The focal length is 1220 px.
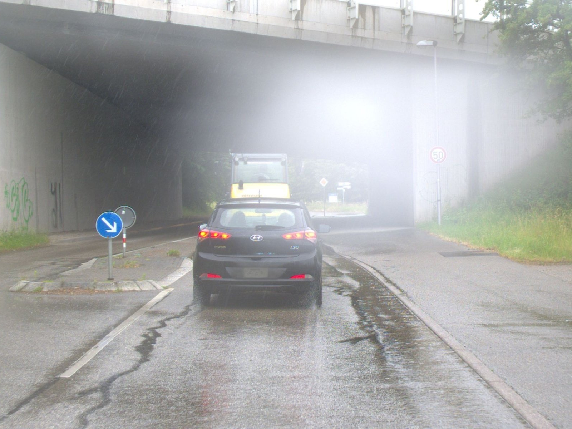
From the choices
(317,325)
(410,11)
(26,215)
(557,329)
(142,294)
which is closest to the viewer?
(557,329)

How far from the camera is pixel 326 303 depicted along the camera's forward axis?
51.2 ft

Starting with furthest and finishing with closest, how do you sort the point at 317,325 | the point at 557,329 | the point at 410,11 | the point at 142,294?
the point at 410,11 > the point at 142,294 > the point at 317,325 > the point at 557,329

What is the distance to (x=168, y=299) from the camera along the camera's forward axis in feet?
57.2

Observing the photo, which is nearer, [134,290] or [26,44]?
[134,290]

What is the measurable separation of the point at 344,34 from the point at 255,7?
12.4 feet

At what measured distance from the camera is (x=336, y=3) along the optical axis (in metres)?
44.2

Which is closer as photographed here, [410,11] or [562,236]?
[562,236]

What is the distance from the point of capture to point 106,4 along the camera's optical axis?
130ft

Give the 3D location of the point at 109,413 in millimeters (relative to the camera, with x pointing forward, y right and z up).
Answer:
(19010, -2744, -3059)

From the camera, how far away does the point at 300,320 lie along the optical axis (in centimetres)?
1542

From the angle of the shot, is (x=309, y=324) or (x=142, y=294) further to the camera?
(x=142, y=294)

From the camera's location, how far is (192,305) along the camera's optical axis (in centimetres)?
1637

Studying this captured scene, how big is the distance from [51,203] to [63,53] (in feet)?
18.7

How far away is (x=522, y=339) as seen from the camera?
12.5m

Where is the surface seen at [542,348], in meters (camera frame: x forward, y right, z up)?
(11.75, 2.46, -1.27)

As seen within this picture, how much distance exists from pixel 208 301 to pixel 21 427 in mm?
7652

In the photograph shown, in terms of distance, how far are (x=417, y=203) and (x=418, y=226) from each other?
4362 mm

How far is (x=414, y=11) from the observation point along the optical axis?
1813 inches

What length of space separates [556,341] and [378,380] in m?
3.12

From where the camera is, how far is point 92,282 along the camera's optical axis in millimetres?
18974

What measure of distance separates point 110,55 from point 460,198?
14664mm

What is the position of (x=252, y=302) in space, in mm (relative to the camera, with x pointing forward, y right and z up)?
(15582, -428, -1119)
